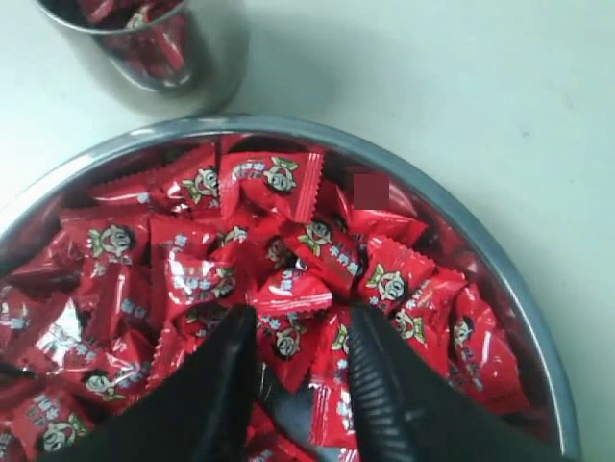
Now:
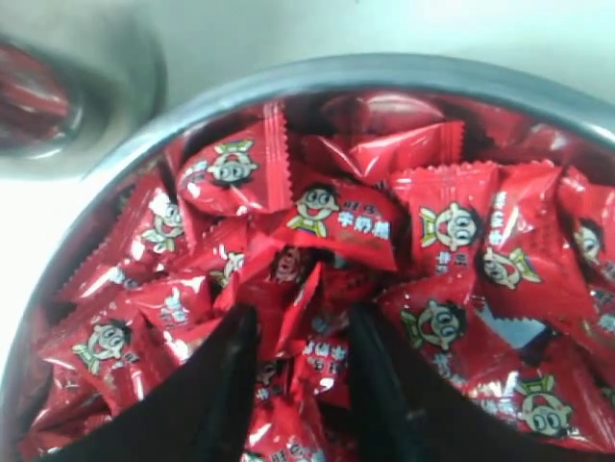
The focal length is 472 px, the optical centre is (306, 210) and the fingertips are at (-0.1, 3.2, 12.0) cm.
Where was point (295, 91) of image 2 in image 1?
[341, 151]
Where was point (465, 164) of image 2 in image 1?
[418, 253]
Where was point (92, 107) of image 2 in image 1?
[194, 76]
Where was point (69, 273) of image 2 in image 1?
[109, 179]
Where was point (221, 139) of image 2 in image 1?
[274, 151]
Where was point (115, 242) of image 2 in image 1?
[159, 175]
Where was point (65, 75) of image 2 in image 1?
[193, 41]
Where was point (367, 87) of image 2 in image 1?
[386, 173]
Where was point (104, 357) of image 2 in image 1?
[108, 250]
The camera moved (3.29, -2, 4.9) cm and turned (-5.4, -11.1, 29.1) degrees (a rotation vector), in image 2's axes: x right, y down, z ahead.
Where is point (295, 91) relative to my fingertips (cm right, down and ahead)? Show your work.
Same point in image 1: (341, 151)
Lens distortion: small
With the camera's turn undone = (341, 151) rotated by (5.4, 11.1, -29.1) degrees = (386, 71)
Parallax in x = 386 - 295 = 91 px
Pixels from centre = 386 - 306 = 80 px
Depth = (focal length · move right - pixels from centre · move ahead) / parallax = (472 · 3.29 - 80 · 4.9) / 91 = (1552.88 - 392) / 91 = 1160.88 / 91 = 12.8 cm
Right of the camera = (x - centre x) · depth / focal length = (295 - 306) · 12.8 / 472 = -0.3 cm
Down from the camera = (y - centre y) · depth / focal length = (91 - 210) · 12.8 / 472 = -3.2 cm
From the fingertips = (right, down, depth) - fingertips = (-0.3, -3.2, 12.8) - (-0.1, 3.2, 12.0) = (-0.2, -6.4, 0.8) cm
Between the fingers? no
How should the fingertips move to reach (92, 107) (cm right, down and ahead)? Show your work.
Same point in image 1: (194, 76)
Lens distortion: small
With the camera's turn undone = (194, 76) rotated by (5.4, 11.1, -29.1) degrees = (221, 83)
Parallax in x = 221 - 92 = 129 px
Pixels from centre = 221 - 306 = -85 px
Depth = (focal length · move right - pixels from centre · move ahead) / parallax = (472 · 3.29 - (-85) · 4.9) / 129 = (1552.88 - (-416.5)) / 129 = 1969.38 / 129 = 15.3 cm
Right of the camera = (x - centre x) · depth / focal length = (92 - 306) · 15.3 / 472 = -6.9 cm
Down from the camera = (y - centre y) · depth / focal length = (107 - 210) · 15.3 / 472 = -3.3 cm
From the fingertips = (right, down, depth) - fingertips = (-6.9, -3.3, 15.3) - (-0.1, 3.2, 12.0) = (-6.8, -6.5, 3.3) cm
Between the fingers? no
